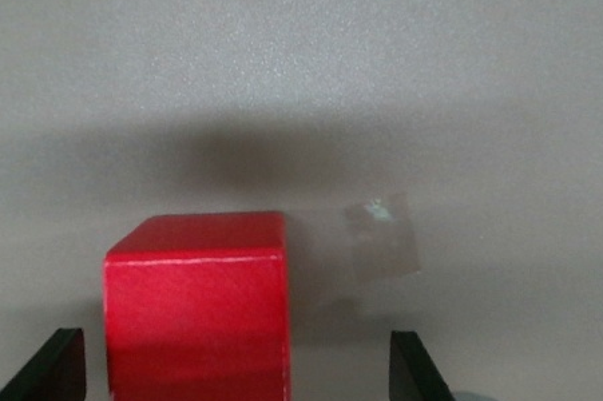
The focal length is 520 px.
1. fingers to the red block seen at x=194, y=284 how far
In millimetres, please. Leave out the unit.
45
